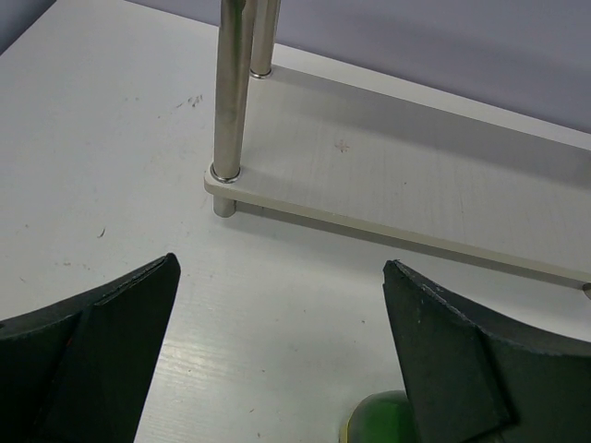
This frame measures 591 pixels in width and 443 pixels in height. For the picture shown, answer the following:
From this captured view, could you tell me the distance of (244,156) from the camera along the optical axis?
1.183 feet

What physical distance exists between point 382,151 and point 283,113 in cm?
11.8

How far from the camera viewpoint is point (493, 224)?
37.9cm

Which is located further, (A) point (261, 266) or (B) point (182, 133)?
(B) point (182, 133)

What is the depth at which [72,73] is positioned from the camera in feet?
1.511

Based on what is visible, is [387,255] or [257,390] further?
[387,255]

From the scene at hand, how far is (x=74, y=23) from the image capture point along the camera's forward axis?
0.508 meters

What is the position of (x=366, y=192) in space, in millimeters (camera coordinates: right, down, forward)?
(73, -32, 368)

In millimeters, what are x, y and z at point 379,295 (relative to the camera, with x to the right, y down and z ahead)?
(90, 77, 385)

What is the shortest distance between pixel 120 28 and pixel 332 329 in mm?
513

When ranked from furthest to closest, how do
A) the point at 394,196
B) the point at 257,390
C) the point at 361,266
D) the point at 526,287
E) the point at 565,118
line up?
the point at 565,118
the point at 526,287
the point at 361,266
the point at 394,196
the point at 257,390

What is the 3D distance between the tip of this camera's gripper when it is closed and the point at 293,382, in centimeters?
21.7

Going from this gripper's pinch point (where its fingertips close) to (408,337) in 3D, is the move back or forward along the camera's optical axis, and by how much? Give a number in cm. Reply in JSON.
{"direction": "back", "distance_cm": 3.1}

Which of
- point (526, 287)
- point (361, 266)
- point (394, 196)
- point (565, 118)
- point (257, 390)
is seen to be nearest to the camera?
point (257, 390)

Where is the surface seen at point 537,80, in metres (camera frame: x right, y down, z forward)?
(0.373, -0.219, 0.547)

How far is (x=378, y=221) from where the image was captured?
352 mm

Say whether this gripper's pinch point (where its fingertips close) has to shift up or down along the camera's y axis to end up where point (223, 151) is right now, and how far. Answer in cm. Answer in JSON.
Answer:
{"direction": "up", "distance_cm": 8.0}

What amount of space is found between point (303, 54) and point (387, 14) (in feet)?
0.444

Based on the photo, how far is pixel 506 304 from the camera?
41.0 centimetres

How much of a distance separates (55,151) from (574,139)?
760mm

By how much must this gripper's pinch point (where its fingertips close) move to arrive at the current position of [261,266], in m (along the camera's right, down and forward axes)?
(-0.028, 0.026, 0.227)

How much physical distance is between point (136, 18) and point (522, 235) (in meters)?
0.597

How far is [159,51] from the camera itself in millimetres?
510

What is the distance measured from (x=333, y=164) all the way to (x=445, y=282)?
0.186 meters

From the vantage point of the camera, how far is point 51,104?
0.430 meters

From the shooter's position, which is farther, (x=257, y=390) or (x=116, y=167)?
(x=116, y=167)

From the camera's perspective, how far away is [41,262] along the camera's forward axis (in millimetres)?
336
